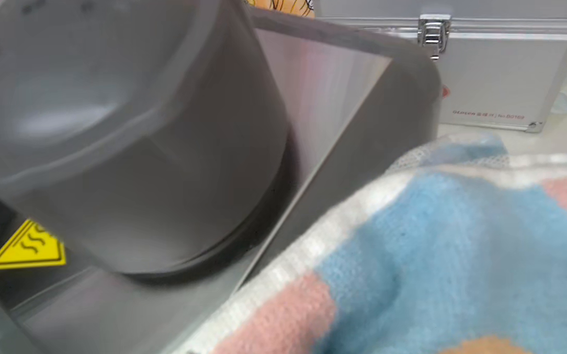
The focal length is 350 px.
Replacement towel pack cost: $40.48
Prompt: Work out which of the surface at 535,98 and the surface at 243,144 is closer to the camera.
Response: surface at 243,144

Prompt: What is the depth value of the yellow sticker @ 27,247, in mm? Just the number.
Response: 139

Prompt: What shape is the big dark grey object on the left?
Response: Roughly cylindrical

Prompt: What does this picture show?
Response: A close, slightly blurry view of a dark grey rounded object on a grey surface, with a colourful fuzzy cloth in front and a silver case behind.

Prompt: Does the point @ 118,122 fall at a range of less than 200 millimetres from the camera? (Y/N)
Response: Y

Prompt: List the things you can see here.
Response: There is a dark grey rounded object, a multicoloured cloth, a silver case with a latch, and a yellow warning sticker.

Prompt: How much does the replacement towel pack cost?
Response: $40.48

